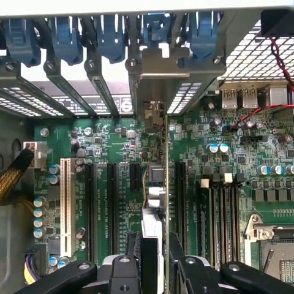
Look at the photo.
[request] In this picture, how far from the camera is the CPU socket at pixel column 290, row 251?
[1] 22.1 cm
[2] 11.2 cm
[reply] 1
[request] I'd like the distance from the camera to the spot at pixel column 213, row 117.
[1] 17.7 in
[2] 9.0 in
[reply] 2
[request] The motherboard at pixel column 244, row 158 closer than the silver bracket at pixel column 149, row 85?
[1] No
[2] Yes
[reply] 1
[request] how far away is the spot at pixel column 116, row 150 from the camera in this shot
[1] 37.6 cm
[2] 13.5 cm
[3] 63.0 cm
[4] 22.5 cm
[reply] 4
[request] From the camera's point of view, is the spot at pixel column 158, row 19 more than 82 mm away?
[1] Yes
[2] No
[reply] 1
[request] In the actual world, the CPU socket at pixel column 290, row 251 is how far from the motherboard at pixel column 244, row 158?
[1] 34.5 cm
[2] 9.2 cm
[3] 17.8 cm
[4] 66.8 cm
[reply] 2
